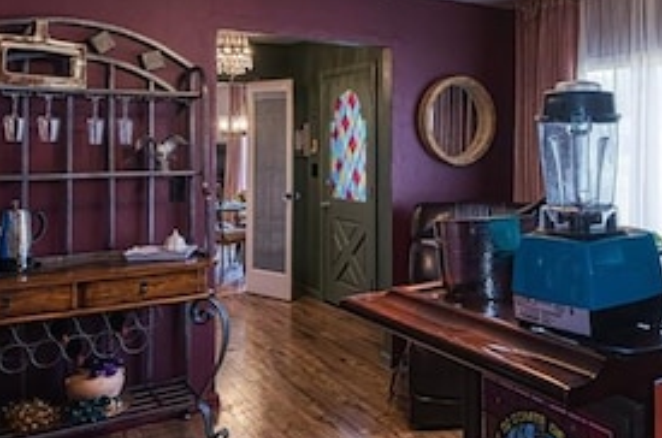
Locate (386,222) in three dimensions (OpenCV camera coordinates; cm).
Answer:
(39, 1, 480)

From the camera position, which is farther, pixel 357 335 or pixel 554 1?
pixel 357 335

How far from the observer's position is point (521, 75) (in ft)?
15.3

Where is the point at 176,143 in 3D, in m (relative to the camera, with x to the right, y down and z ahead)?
(-0.76, -0.40, 3.79)

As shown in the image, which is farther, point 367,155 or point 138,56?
point 367,155

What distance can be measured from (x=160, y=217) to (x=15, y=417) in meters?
1.06

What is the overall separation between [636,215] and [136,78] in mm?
2837

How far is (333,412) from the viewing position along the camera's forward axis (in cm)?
387

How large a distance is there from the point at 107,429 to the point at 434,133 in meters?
2.57

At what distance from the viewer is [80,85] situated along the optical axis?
3.48 metres

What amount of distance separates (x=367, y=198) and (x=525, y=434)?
11.9 feet

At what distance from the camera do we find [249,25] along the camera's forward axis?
3.98 m

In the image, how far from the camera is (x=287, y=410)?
3.94 meters

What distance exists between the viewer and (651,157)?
3.76 metres

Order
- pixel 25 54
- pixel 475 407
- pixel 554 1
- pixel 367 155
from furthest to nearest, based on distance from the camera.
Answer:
pixel 367 155 > pixel 554 1 > pixel 25 54 > pixel 475 407

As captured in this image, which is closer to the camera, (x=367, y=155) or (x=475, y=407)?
(x=475, y=407)

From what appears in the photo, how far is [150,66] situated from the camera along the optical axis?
3.74 metres

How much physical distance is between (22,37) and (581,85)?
2710 millimetres

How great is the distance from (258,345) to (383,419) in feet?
5.12

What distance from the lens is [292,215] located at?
641cm

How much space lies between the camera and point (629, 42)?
3808 millimetres

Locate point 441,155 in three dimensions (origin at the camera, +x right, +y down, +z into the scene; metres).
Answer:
(0.77, -0.44, 4.78)

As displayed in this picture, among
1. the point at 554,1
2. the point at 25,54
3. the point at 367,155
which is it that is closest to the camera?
the point at 25,54
